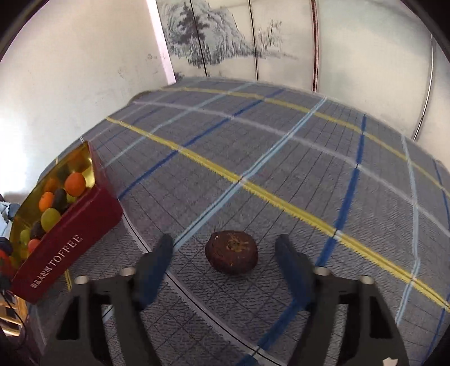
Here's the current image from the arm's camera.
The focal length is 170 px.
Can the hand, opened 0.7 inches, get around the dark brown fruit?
no
